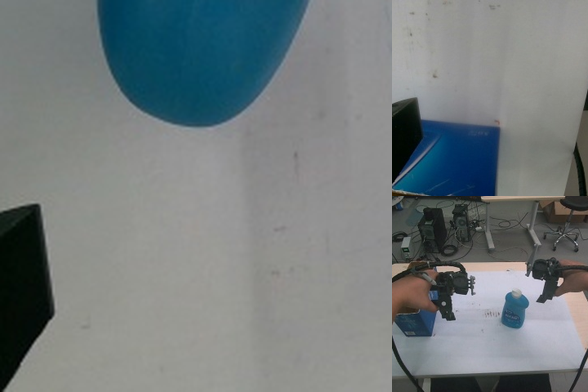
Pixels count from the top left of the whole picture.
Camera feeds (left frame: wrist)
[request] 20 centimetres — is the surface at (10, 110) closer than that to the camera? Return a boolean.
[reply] False
